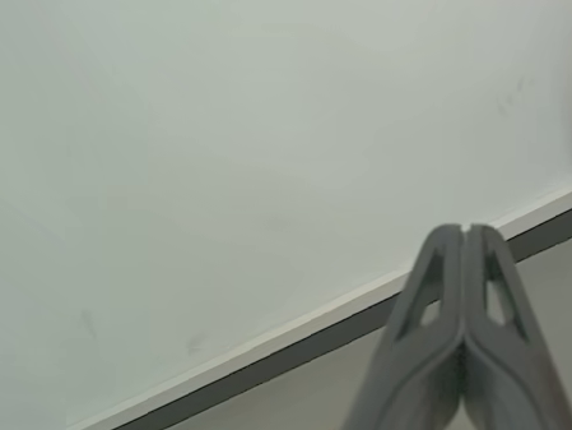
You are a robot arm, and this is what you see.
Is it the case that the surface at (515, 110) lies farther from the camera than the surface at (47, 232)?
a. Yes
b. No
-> b
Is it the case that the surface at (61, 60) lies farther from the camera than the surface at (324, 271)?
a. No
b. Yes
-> a
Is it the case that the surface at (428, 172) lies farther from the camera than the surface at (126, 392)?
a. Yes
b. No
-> b
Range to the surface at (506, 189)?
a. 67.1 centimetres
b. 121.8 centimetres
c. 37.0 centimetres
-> a
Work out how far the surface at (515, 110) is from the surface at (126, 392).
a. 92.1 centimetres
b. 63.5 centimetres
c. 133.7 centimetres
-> b
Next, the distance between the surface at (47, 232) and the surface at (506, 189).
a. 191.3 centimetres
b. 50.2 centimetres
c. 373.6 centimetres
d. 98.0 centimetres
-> b
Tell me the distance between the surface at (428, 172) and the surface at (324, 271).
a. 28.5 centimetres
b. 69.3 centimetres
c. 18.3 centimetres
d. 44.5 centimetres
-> c
